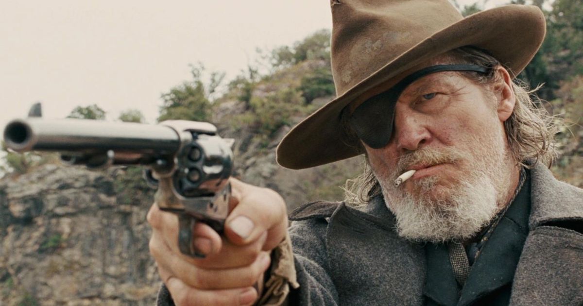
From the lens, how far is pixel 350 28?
340cm

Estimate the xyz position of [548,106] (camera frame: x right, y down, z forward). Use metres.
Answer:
(10.36, -1.89, 21.06)

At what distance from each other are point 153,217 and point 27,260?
2791 cm

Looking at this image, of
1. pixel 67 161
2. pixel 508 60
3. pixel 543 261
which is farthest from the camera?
pixel 508 60

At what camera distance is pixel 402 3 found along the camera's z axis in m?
3.51

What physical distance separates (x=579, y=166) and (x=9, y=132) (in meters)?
18.2

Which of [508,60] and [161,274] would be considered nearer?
[161,274]

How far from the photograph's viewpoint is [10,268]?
26.5m

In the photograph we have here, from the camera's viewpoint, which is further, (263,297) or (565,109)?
(565,109)

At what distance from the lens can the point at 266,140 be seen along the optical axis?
2616 centimetres

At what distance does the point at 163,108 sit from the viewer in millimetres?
27844

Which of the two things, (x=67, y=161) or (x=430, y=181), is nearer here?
(x=67, y=161)

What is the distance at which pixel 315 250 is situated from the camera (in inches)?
125

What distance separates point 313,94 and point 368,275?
26168 mm

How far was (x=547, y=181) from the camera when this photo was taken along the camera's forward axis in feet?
10.4

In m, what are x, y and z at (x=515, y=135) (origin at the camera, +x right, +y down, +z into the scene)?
(1.53, -0.12, 3.57)

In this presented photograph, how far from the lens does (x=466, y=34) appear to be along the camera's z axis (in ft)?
10.3

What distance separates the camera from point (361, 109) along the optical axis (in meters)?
3.31

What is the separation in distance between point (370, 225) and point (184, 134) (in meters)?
1.98

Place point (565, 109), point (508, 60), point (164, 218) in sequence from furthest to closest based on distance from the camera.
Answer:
1. point (565, 109)
2. point (508, 60)
3. point (164, 218)

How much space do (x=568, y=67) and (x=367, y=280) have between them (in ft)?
83.5

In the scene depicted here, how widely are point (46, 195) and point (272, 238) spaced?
28206 millimetres

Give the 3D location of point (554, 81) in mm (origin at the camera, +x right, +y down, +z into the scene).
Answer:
(12076, -3296, 24047)
